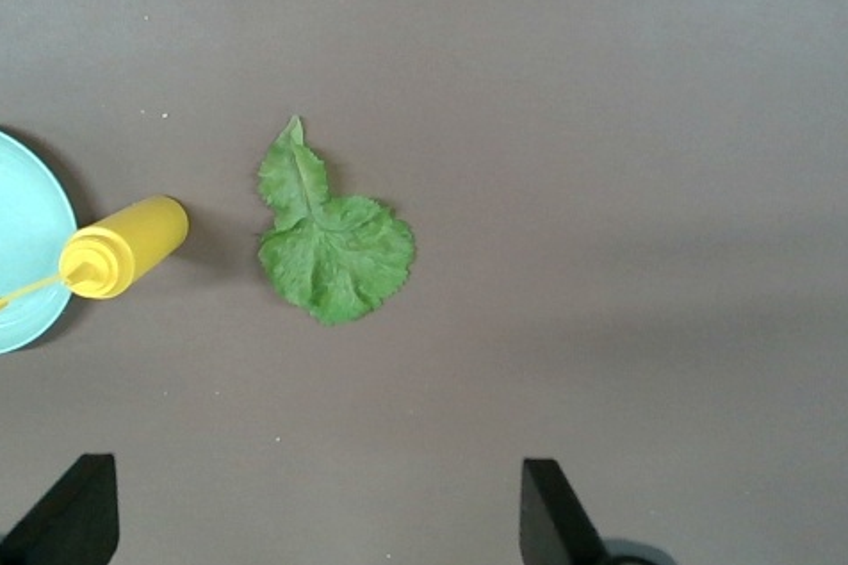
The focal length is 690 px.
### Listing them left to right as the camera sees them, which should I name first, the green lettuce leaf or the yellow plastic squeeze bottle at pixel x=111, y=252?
the yellow plastic squeeze bottle

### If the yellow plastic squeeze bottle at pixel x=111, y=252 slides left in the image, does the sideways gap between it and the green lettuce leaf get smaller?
no

